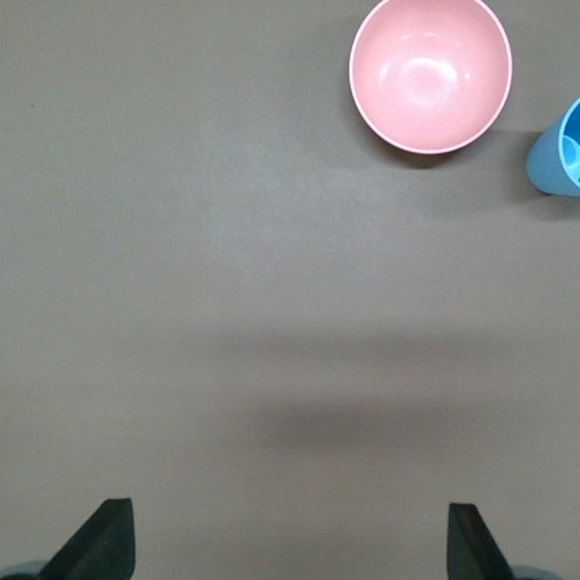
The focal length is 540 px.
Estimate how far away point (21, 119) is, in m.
0.493
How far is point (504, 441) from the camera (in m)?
0.532
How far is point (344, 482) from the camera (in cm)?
53.9
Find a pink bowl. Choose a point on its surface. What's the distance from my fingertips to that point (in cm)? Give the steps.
Where the fingertips would meet: at (295, 514), depth: about 16.4 cm
Pink bowl: at (430, 62), depth: about 47.1 cm
Forward = object depth - fingertip depth = 47.1 - 16.4 = 30.7 cm
Right of the fingertips: about 9.9 cm
Down from the fingertips: about -28.7 cm
Distance = sqrt(forward^2 + right^2 + down^2) = sqrt(30.7^2 + 9.9^2 + (-28.7)^2) = 43.2 cm
